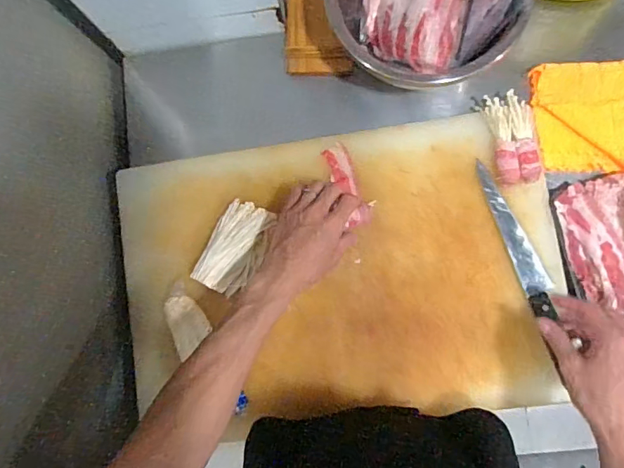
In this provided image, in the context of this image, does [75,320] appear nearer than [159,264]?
Yes

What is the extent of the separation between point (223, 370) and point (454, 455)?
288 millimetres

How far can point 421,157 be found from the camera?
63.3 cm

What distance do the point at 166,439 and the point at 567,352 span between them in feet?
1.35

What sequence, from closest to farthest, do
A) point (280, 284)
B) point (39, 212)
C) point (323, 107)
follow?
point (280, 284), point (39, 212), point (323, 107)

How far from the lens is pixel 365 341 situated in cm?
62.4

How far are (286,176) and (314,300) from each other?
0.585 feet

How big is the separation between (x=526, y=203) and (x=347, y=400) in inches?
14.04

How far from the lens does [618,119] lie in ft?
2.02

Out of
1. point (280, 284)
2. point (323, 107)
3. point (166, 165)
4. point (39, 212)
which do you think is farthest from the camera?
point (323, 107)

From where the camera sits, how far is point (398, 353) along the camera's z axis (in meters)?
0.62

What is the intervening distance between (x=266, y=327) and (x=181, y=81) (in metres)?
0.48

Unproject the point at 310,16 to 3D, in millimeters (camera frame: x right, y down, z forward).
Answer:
(-1, -325, 694)

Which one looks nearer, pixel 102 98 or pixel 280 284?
pixel 280 284

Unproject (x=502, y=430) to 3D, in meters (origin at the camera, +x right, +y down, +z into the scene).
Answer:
(0.222, 0.228, 0.537)

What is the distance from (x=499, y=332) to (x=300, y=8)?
0.54 meters

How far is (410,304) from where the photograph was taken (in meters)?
0.63

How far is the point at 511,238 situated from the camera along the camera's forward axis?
603 mm

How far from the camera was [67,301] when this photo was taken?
0.58 metres

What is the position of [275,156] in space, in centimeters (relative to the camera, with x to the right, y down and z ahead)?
(-5.2, -11.0, 65.7)

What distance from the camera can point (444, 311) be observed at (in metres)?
0.62

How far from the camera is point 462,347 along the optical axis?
60.8 centimetres
